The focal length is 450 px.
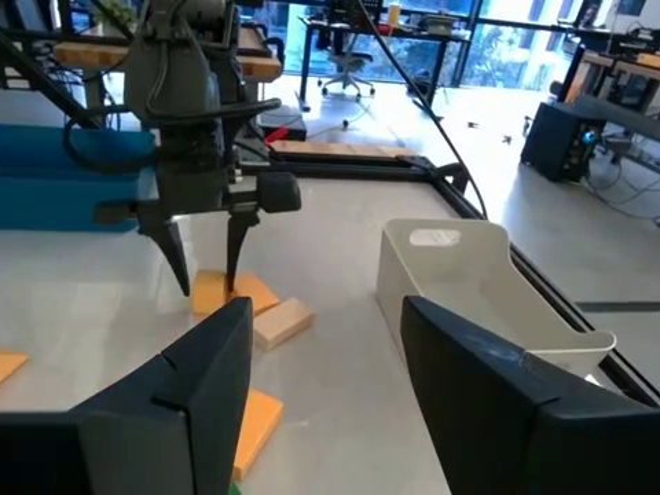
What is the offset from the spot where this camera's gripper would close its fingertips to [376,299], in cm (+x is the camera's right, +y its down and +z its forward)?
(4.6, 3.7, 37.6)

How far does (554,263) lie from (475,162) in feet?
4.12

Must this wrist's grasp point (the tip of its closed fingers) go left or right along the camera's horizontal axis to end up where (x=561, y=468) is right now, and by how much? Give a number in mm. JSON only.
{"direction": "right", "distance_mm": 27}

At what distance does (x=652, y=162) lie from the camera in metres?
2.98

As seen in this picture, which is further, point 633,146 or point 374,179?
point 633,146

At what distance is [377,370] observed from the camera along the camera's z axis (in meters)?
0.40

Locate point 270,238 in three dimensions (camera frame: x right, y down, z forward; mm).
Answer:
(-76, -11, 561)

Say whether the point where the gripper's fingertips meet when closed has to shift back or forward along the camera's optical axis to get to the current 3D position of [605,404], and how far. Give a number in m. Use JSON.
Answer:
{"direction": "back", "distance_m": 0.047}

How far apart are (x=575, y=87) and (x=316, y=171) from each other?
3.63 m

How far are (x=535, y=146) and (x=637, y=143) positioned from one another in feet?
2.14

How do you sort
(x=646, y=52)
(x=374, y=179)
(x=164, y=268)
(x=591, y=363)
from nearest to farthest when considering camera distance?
(x=591, y=363) < (x=164, y=268) < (x=374, y=179) < (x=646, y=52)

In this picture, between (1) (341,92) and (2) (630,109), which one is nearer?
(2) (630,109)

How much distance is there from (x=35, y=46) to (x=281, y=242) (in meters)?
1.59

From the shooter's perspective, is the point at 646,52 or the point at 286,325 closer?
the point at 286,325

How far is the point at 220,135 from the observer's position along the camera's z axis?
354 millimetres

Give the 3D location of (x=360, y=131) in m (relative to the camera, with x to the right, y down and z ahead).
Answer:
(0.227, -0.876, 3.421)

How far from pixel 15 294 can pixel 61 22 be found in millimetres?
1680

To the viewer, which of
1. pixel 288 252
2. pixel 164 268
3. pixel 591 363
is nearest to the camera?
pixel 591 363

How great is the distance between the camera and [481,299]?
1.643ft

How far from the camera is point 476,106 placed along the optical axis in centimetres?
423.9

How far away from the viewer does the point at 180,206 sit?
13.45 inches

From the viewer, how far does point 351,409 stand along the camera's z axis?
361mm

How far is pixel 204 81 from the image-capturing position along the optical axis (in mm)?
308

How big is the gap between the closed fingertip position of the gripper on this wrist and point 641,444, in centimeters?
6.9

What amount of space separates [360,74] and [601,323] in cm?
331.5

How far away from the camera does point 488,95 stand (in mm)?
4430

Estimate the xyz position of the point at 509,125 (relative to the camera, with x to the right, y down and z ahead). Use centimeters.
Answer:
(149.2, -101.8, 387.0)
